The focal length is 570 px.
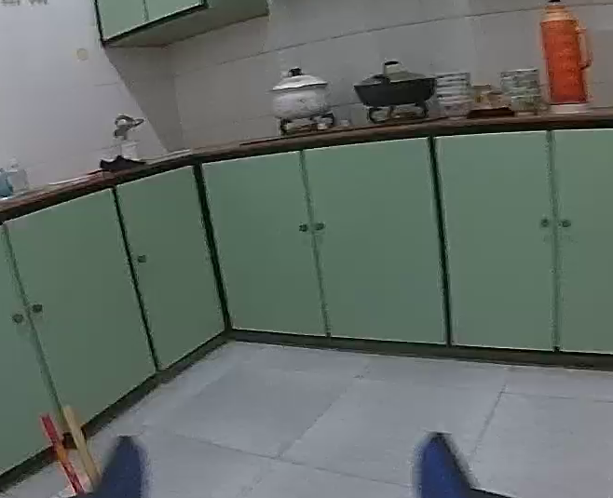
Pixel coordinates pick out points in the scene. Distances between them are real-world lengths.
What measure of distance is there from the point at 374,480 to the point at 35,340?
103.6 cm

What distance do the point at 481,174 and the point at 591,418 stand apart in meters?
0.77

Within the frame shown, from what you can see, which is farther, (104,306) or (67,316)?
(104,306)

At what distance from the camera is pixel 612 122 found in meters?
1.41

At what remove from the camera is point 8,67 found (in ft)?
6.57

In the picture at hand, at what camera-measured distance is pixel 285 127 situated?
2.21 m

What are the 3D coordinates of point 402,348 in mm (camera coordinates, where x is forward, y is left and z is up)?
(1981, -342, -348)

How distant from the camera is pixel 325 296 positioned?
2.07m

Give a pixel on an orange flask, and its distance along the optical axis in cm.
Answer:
(561, 55), 149.1 cm

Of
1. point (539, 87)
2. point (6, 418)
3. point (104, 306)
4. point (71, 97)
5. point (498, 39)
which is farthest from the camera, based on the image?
point (71, 97)

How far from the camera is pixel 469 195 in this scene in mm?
1694

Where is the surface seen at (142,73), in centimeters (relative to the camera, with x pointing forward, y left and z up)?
(263.8, 79.3, 87.4)

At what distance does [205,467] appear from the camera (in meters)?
1.46

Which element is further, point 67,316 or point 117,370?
point 117,370

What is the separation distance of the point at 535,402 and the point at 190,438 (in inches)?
40.34

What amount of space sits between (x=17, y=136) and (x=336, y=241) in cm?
132.5

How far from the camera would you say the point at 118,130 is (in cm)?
239.6

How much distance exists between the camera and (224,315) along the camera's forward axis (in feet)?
7.65
